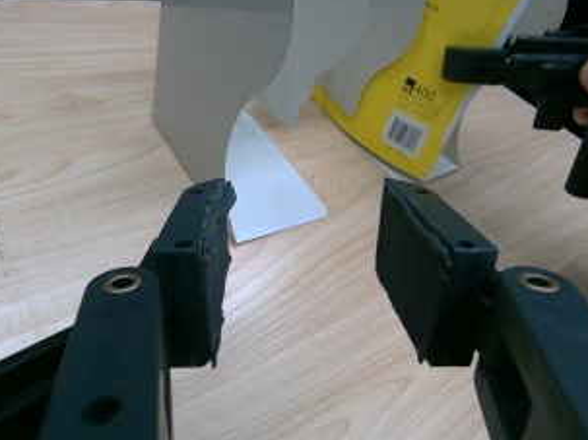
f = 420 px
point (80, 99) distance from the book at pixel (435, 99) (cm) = 27.8
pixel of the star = no star in this image
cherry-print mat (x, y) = cherry-print mat not found
